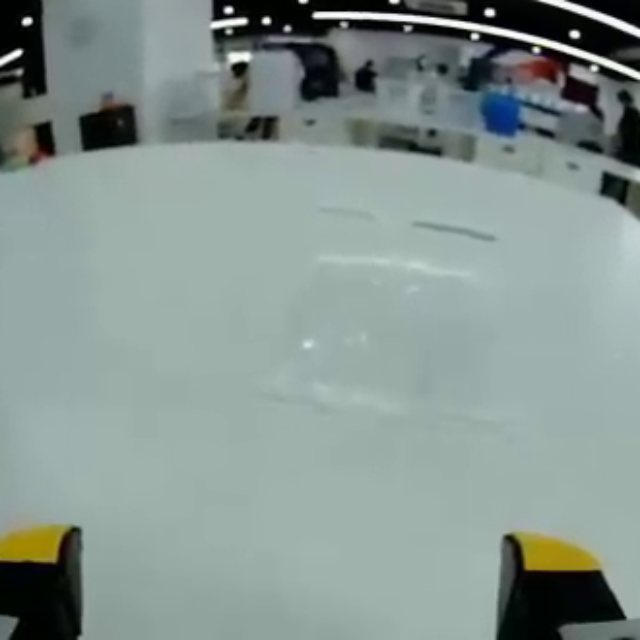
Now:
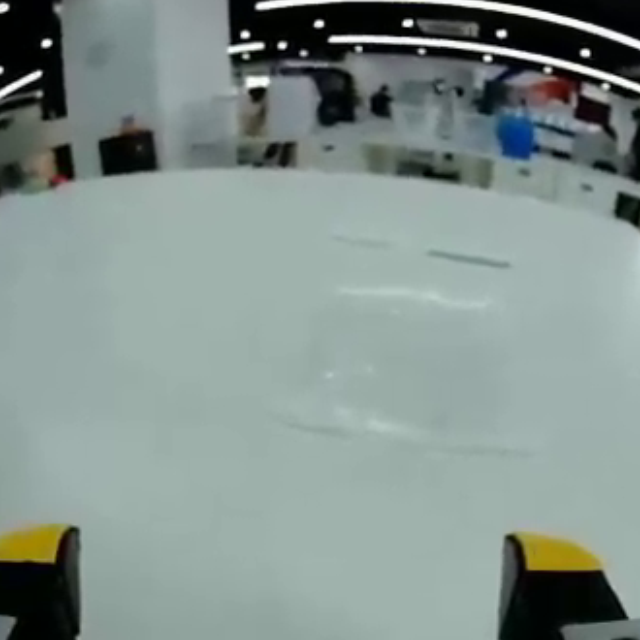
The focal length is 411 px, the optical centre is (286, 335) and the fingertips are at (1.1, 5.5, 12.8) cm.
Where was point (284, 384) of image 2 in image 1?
[266, 359]
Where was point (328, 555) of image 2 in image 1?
[315, 537]
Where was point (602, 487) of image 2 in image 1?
[588, 469]
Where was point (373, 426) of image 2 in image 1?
[357, 401]
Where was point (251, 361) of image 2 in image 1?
[232, 335]
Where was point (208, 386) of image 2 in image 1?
[189, 362]
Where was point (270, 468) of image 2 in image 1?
[253, 446]
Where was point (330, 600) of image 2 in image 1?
[319, 584]
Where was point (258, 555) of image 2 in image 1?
[245, 538]
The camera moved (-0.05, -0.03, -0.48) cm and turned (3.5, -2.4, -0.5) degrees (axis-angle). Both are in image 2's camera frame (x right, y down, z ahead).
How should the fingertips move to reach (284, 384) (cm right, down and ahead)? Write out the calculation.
Match in image 1: (266, 359)
Lens distortion: small
With the camera's turn undone = (266, 359) rotated by (-3.5, 2.4, 0.5) degrees = (283, 384)
Disparity in x = 283 − 284 = -1 px, too small to triangulate
Depth by eye ≈ 30.2 cm
Right of the camera = (x − centre x) × depth / focal length = (284 − 286) × 30.2 / 411 = -0.1 cm
Down from the camera = (y − centre y) × depth / focal length = (384 − 335) × 30.2 / 411 = 3.6 cm
From the fingertips = (right, down, depth) − fingertips = (-0.1, 3.6, 30.2) − (1.1, 5.5, 12.8) = (-1.2, -1.9, 17.4) cm
Between the fingers? no
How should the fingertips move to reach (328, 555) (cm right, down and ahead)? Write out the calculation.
Match in image 1: (315, 537)
Lens distortion: too large to triangulate
Depth by eye ≈ 18.2 cm
Right of the camera ≈ 2.1 cm
Down from the camera ≈ 10.9 cm
From the fingertips = (right, down, depth) − fingertips = (2.1, 10.9, 18.2) − (1.1, 5.5, 12.8) = (1.0, 5.4, 5.4) cm
Between the fingers? no
